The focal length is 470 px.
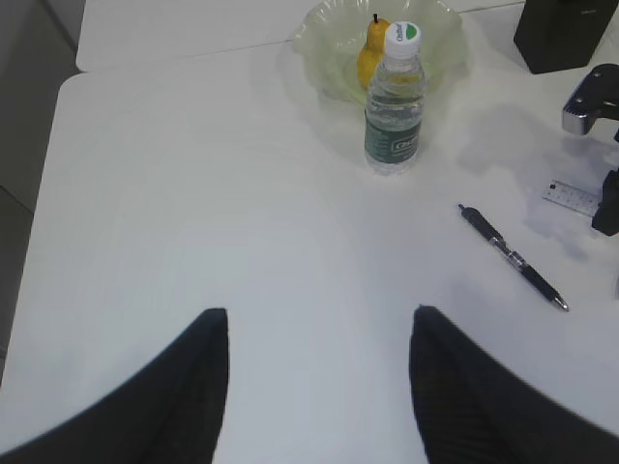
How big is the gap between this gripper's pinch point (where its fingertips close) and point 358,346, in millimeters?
351

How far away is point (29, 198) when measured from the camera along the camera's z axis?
127.9 centimetres

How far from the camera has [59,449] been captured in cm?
6.4

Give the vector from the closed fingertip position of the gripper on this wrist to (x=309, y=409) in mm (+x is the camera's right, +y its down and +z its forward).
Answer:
(-2, 143, 311)

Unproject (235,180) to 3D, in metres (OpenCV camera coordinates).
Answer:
(-0.090, -0.043, 0.573)

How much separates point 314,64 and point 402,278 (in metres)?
0.305

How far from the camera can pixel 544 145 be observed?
1.837 feet

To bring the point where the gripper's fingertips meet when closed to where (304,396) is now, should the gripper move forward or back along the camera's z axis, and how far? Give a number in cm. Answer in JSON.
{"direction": "forward", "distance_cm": 31.6}

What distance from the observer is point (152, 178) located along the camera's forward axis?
0.586 metres

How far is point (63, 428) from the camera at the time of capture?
7.0cm

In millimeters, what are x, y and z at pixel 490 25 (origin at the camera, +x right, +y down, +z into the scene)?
(255, -269, 676)

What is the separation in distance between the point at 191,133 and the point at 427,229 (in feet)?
1.062

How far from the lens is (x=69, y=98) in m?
0.675

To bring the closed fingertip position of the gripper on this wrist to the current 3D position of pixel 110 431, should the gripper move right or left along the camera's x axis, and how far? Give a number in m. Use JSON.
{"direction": "left", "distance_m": 0.031}

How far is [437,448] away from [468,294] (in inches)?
15.65

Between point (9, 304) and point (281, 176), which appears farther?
point (9, 304)

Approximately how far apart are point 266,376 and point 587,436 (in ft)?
1.341

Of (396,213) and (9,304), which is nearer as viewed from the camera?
(396,213)

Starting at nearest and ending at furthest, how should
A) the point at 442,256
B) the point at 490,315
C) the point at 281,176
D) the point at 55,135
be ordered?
the point at 490,315, the point at 442,256, the point at 281,176, the point at 55,135

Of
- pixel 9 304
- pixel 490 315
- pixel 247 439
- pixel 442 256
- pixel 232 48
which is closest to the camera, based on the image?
pixel 247 439

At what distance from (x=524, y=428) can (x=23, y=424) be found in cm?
50.9

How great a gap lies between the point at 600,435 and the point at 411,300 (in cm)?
41.6

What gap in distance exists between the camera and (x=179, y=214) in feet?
1.819

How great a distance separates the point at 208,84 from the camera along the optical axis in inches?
26.19

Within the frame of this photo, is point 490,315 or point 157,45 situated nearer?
point 490,315

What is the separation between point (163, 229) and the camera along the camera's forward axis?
0.545 m

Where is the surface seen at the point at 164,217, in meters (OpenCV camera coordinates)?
(-0.169, 0.001, 0.555)
